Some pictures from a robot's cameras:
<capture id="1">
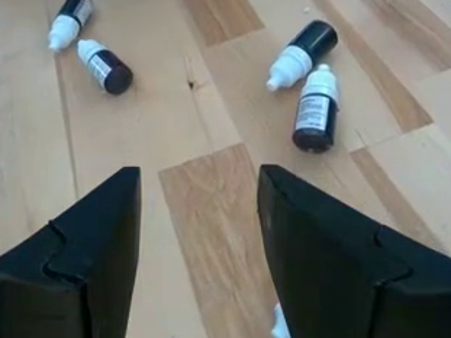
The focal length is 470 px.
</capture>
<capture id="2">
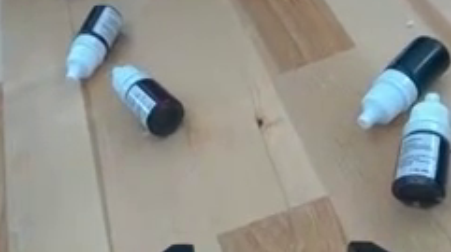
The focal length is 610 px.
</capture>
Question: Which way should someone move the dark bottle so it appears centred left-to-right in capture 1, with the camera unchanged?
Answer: left

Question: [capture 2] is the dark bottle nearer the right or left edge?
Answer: right

